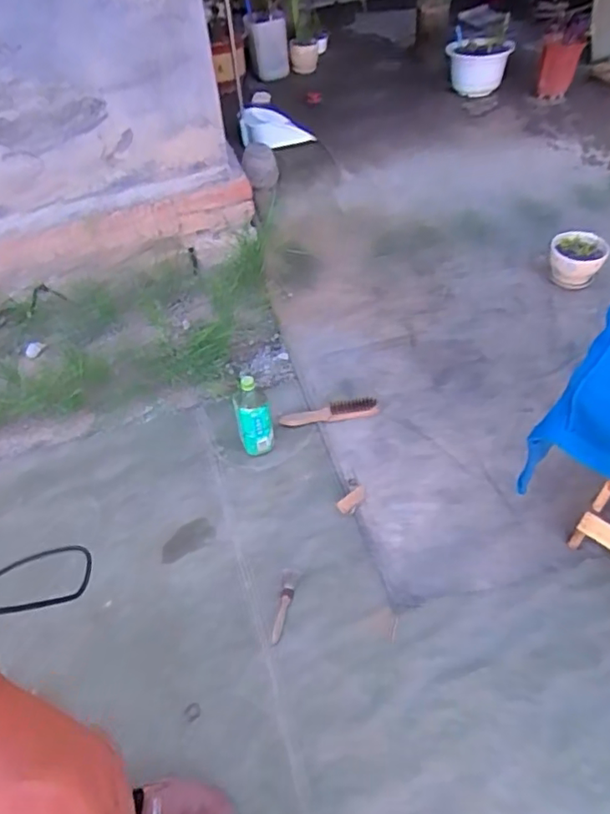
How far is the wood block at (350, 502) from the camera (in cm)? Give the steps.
Edge pixels: (338, 510), (364, 488)
Actual size ≈ 7.6 cm
Apparent size = √((364 - 338)² + (510 - 488)²) = 34 px
Focal length ≈ 560 px
Distance from the camera = focal length · actual size / apparent size = 560 · 7.6 / 34 = 125.2 cm
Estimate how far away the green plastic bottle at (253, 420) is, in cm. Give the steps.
Edge pixels: (245, 375), (261, 455)
Actual size ≈ 19.5 cm
Apparent size = √((261 - 245)² + (455 - 375)²) = 82 px
Distance from the camera = focal length · actual size / apparent size = 560 · 19.5 / 82 = 133.2 cm
